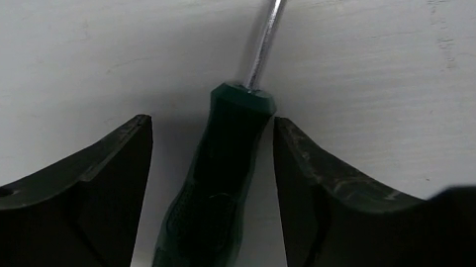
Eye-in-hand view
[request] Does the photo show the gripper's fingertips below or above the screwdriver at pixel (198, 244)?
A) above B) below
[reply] A)
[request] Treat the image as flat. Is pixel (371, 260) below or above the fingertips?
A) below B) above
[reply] A)
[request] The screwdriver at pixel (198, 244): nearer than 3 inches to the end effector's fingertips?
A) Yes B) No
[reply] A)
